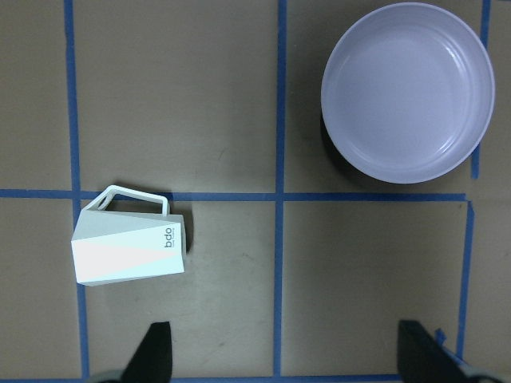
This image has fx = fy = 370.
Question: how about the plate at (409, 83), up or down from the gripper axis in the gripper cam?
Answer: up

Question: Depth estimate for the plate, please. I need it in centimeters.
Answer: 43.3 centimeters

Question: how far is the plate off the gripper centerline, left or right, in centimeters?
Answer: right by 16.5 centimeters

